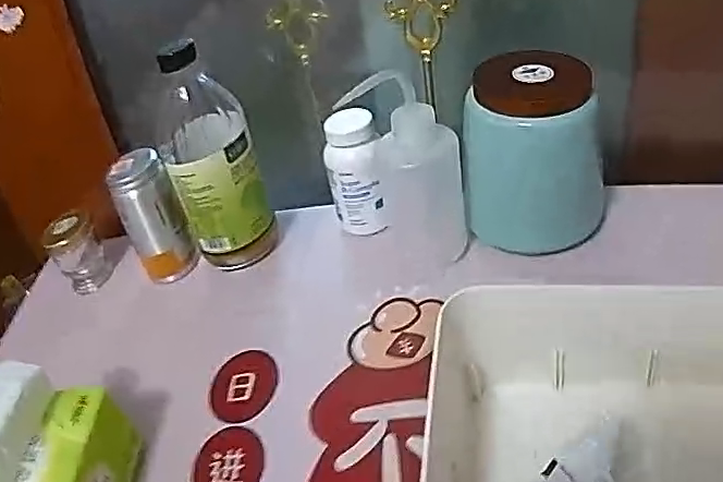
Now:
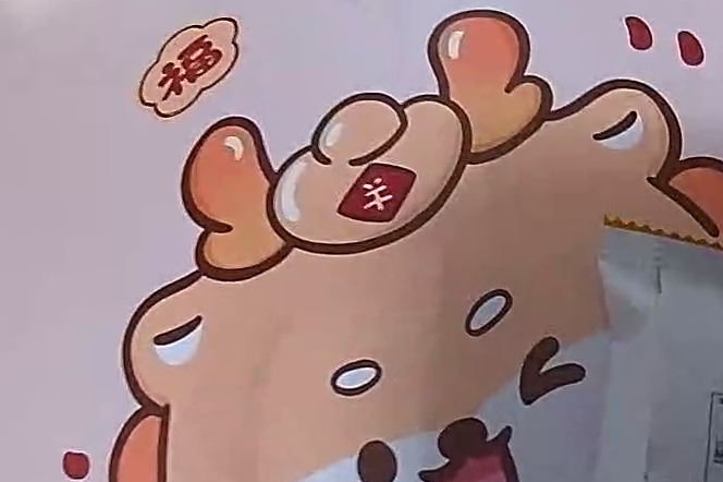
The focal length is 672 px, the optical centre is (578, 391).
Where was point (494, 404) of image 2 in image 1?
out of view
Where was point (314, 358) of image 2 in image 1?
out of view
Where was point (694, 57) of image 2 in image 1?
out of view
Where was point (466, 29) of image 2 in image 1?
out of view
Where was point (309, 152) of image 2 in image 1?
out of view
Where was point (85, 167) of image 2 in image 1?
out of view
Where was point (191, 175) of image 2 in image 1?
out of view
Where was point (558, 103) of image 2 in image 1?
out of view
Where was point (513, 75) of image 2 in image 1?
out of view
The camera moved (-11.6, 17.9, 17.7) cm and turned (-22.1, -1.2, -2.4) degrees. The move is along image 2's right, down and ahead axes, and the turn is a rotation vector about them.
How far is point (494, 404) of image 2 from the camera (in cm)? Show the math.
In image 1: out of view, so can't triangulate
Depth ≈ 13.9 cm
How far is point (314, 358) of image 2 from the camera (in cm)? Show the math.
In image 1: out of view, so can't triangulate
Depth ≈ 14.0 cm
